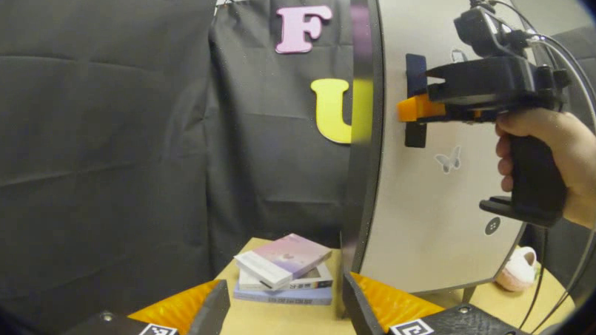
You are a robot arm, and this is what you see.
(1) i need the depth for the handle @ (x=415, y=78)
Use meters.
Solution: approximately 0.289 meters
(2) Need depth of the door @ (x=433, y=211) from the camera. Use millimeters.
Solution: approximately 359 millimeters
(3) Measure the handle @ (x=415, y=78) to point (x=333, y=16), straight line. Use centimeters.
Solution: approximately 98.9 centimeters
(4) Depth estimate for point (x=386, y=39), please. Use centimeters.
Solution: approximately 31.0 centimeters
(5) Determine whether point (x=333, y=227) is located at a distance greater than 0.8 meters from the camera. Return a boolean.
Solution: true
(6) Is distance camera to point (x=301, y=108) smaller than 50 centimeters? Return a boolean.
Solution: false
